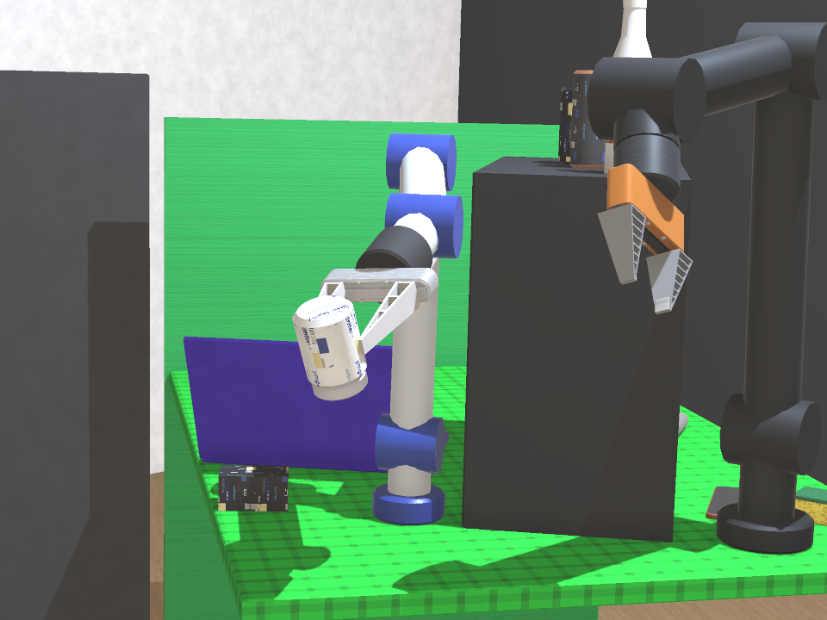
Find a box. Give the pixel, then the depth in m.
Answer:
[253,488], 2.014 m

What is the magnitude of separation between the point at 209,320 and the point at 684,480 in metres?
1.11

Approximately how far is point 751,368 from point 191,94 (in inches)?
154.22

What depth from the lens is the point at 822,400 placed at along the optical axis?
543.3 centimetres

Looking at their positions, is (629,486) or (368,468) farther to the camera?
(368,468)

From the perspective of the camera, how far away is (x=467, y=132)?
3.02 meters

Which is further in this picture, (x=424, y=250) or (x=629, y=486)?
(x=629, y=486)

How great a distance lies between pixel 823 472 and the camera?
17.903ft

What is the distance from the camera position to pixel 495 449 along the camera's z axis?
194.6cm

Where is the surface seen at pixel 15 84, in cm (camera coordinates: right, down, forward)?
(-80.8, -45.8, 304.1)

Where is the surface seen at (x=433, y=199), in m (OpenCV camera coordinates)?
(0.024, -0.129, 1.740)

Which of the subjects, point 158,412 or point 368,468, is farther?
point 158,412

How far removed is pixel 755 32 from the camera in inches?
71.40

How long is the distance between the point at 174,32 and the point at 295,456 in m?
3.47

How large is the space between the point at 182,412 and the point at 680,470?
0.88 meters

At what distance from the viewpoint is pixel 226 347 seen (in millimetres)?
2142

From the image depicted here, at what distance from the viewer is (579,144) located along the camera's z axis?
2059 millimetres

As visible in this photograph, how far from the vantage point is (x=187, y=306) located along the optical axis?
9.687ft
